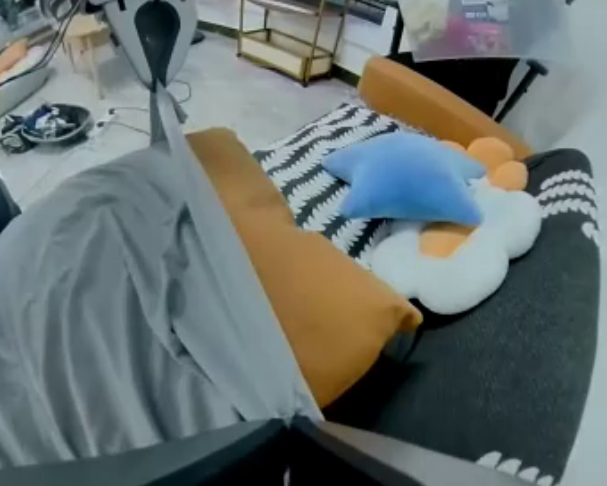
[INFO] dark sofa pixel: <520, 327>
